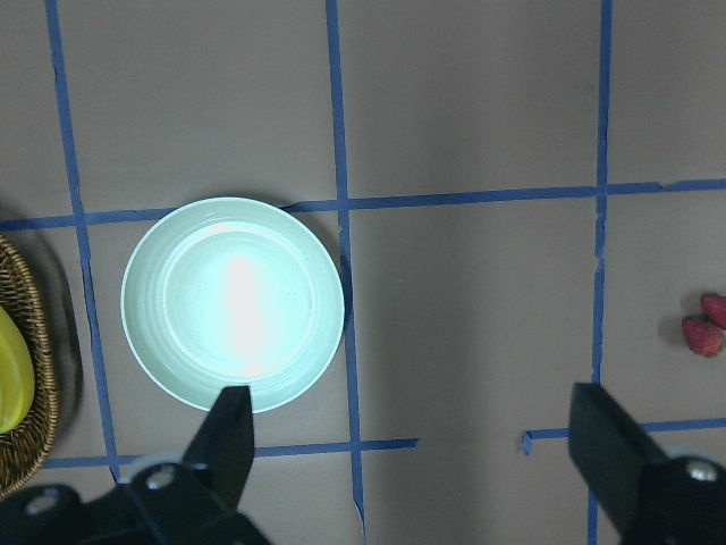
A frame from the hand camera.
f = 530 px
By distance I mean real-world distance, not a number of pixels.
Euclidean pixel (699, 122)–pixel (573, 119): 4.6 inches
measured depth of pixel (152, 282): 18.8 inches
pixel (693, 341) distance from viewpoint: 19.6 inches
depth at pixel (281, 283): 19.2 inches
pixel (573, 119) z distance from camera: 18.8 inches
